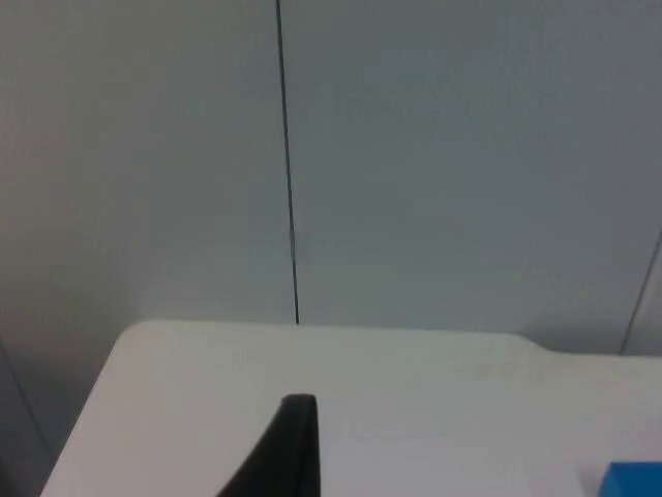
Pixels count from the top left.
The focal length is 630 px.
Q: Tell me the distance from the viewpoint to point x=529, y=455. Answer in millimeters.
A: 623
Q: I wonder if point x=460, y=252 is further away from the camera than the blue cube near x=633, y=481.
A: yes
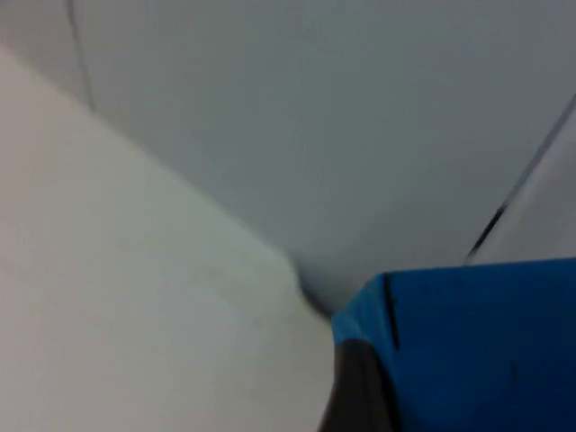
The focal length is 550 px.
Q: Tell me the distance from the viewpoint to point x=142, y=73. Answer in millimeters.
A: 465
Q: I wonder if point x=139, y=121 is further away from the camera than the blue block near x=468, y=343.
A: yes
